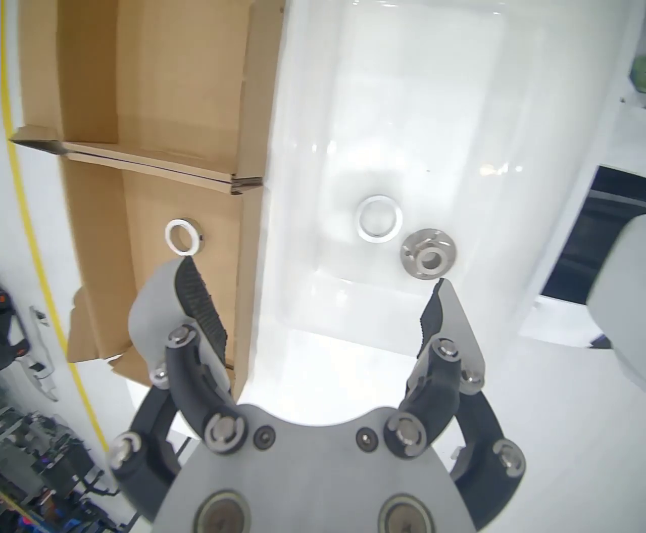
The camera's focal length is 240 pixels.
(1) What depth does the camera see point <371, 104> at? Use mm. No need to be exact. Format: JSON
Solution: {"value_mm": 227}
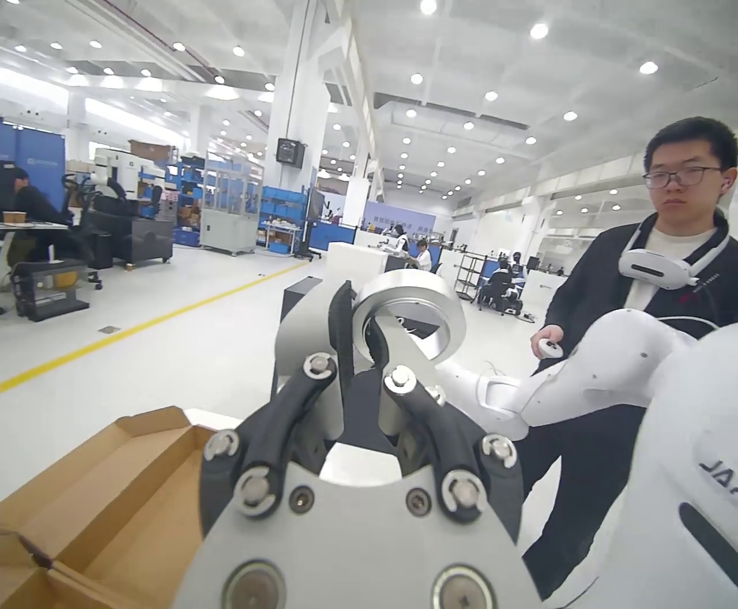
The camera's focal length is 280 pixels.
(2) What depth does the camera see point <484, 147> at? Use mm. No need to be exact. Format: JSON
Solution: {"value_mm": 7066}
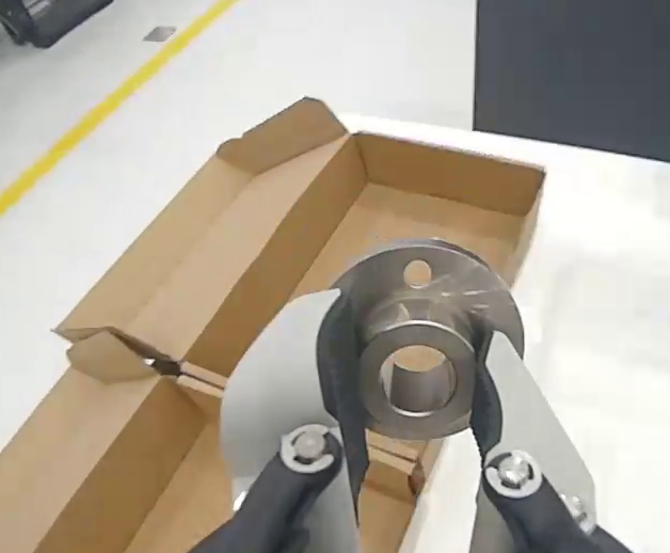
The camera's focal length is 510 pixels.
(3) What depth does the camera see point <272, 473> at? Use mm. No need to be exact. Format: JSON
Solution: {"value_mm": 81}
